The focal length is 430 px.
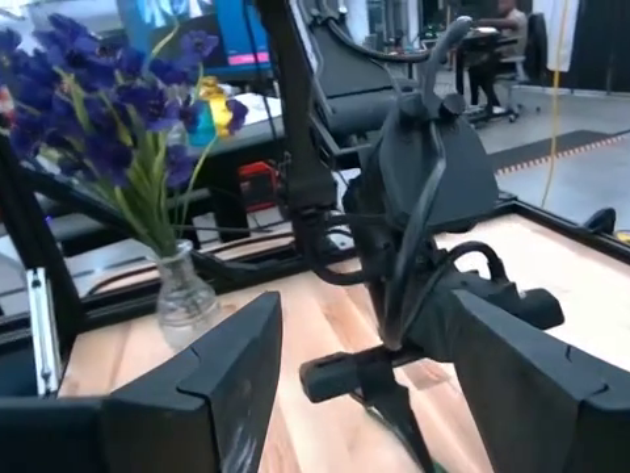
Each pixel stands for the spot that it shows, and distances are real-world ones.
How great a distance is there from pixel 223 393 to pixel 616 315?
0.544 metres

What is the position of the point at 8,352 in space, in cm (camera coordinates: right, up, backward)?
(-41.6, -15.8, -57.9)

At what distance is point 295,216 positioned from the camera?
2.074ft

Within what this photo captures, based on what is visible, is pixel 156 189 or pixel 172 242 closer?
pixel 156 189

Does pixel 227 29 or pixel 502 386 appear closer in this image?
pixel 502 386

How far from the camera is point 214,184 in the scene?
3.071ft

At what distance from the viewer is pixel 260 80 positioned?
1.062 m

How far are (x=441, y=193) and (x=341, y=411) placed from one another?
26.8 cm

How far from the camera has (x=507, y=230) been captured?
696 millimetres

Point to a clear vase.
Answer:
(184,301)

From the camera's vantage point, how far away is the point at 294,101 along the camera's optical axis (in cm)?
52.9

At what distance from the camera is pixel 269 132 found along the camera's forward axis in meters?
0.962

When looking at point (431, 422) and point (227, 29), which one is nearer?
point (431, 422)

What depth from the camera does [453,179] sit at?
0.737 feet

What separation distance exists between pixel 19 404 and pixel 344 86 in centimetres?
31.5

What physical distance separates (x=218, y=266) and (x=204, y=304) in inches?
5.17

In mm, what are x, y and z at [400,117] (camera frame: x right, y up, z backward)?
(47, 65, -232)

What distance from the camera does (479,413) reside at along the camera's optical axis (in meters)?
0.086
